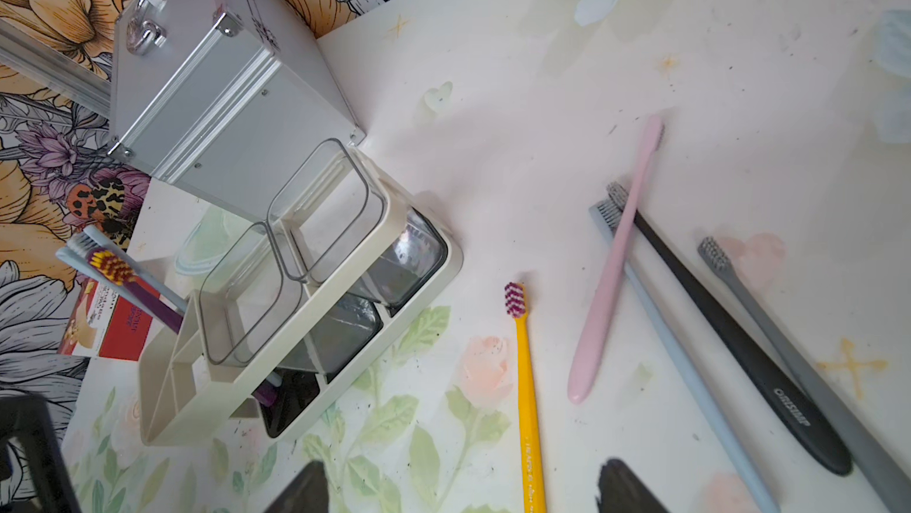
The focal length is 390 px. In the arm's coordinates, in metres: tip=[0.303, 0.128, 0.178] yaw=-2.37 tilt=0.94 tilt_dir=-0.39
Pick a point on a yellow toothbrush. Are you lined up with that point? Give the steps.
Yellow toothbrush: at (528, 402)
Spot straight below the gripper: (601, 440)
Error right in the picture ≈ -0.043 m
Error up in the picture ≈ 0.021 m
Picture right, in the arm's axes = (cos(yaw), sin(yaw)) = (cos(-2.37), sin(-2.37)) = (-0.717, -0.697)
Picture up, in the arm's axes = (-sin(yaw), cos(yaw)) = (0.697, -0.717)
Move = error right * picture right + error up * picture up = -0.043 * (-0.717, -0.697) + 0.021 * (0.697, -0.717) = (0.045, 0.015) m
Target = tip + move = (0.303, 0.128) + (0.045, 0.015) = (0.348, 0.143) m
Length of the move = sqrt(0.045^2 + 0.015^2) = 0.047 m
Lined up (within 0.02 m)? 0.047 >= 0.02, so no
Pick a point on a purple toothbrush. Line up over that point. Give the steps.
Purple toothbrush: at (156, 305)
Spot straight below the gripper: (601, 440)
Error right in the picture ≈ -0.267 m
Error up in the picture ≈ 0.077 m
Picture right, in the arm's axes = (cos(yaw), sin(yaw)) = (cos(-2.37), sin(-2.37)) = (-0.717, -0.697)
Picture up, in the arm's axes = (-sin(yaw), cos(yaw)) = (0.697, -0.717)
Move = error right * picture right + error up * picture up = -0.267 * (-0.717, -0.697) + 0.077 * (0.697, -0.717) = (0.245, 0.131) m
Target = tip + move = (0.303, 0.128) + (0.245, 0.131) = (0.548, 0.259) m
Length of the move = sqrt(0.245^2 + 0.131^2) = 0.278 m
Lined up before moving (within 0.02 m)? 0.278 >= 0.02, so no
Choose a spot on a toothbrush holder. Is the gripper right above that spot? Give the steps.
Toothbrush holder: at (185, 402)
Spot straight below the gripper: (601, 440)
Error right in the picture ≈ -0.251 m
Error up in the picture ≈ 0.018 m
Picture right, in the arm's axes = (cos(yaw), sin(yaw)) = (cos(-2.37), sin(-2.37)) = (-0.717, -0.697)
Picture up, in the arm's axes = (-sin(yaw), cos(yaw)) = (0.697, -0.717)
Move = error right * picture right + error up * picture up = -0.251 * (-0.717, -0.697) + 0.018 * (0.697, -0.717) = (0.193, 0.162) m
Target = tip + move = (0.303, 0.128) + (0.193, 0.162) = (0.496, 0.290) m
Length of the move = sqrt(0.193^2 + 0.162^2) = 0.252 m
Lined up (within 0.02 m)? 0.252 >= 0.02, so no
